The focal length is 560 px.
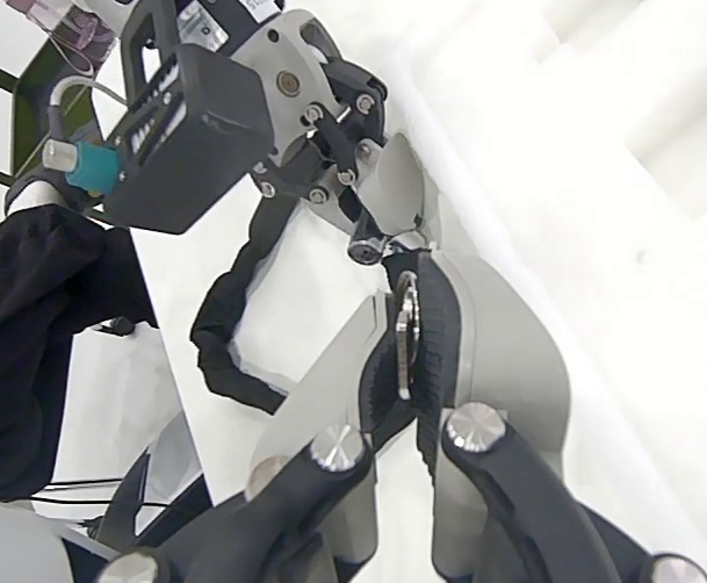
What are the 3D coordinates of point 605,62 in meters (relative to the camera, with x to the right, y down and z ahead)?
(0.112, -0.104, 0.237)

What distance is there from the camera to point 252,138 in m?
0.19

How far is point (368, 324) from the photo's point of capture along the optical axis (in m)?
0.12

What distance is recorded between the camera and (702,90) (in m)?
0.21

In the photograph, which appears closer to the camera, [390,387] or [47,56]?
[390,387]

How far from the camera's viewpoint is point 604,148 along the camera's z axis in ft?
0.75

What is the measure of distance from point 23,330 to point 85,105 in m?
0.55

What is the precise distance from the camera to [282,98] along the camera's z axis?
270mm

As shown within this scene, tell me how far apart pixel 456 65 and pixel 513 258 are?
11.8 centimetres

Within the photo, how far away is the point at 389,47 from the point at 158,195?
0.786ft

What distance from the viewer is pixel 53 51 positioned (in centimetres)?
122.7

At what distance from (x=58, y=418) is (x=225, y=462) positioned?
619mm

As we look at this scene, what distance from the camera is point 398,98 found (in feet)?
1.03

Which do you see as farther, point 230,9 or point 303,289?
point 303,289

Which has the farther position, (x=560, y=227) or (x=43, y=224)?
(x=43, y=224)

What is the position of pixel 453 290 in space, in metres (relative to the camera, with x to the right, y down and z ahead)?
(0.019, 0.000, 0.107)

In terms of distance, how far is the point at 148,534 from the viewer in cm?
77.1
